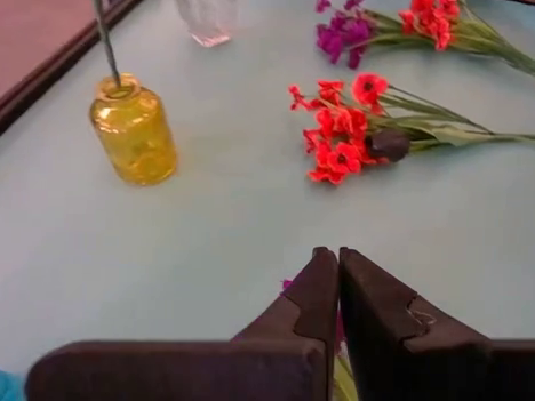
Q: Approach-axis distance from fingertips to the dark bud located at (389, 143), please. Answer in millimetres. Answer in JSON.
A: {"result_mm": 273}
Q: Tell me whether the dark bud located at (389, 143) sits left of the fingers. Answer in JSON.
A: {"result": false}
